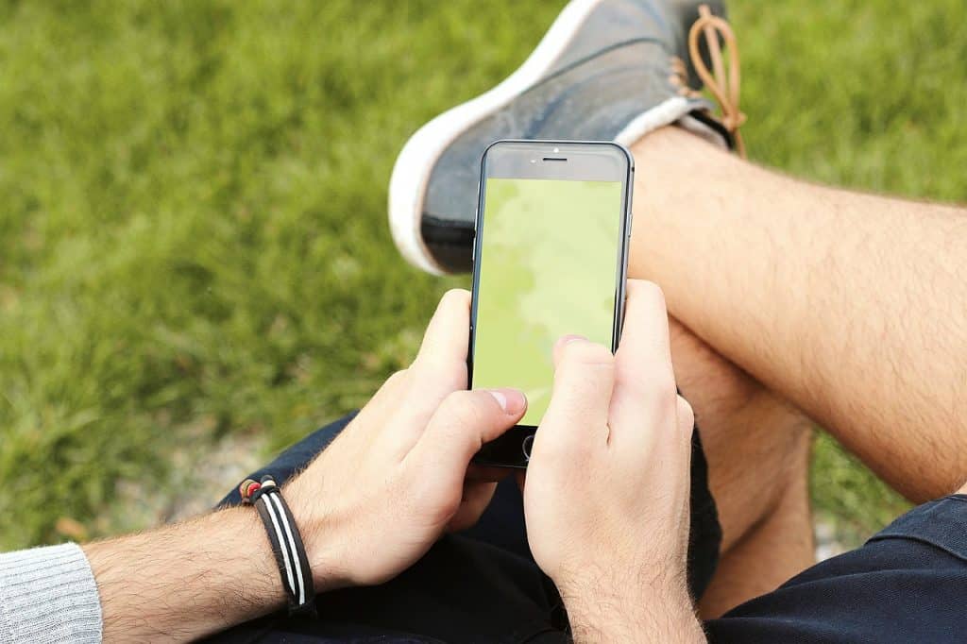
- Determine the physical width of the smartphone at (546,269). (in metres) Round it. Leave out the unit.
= 0.06
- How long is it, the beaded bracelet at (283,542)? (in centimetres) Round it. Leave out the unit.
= 6
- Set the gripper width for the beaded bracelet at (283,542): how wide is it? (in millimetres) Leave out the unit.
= 12
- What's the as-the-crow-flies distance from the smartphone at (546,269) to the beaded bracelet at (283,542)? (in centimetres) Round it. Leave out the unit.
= 15
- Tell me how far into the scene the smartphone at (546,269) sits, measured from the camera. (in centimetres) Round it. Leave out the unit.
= 58
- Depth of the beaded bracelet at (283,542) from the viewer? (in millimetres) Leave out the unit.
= 554
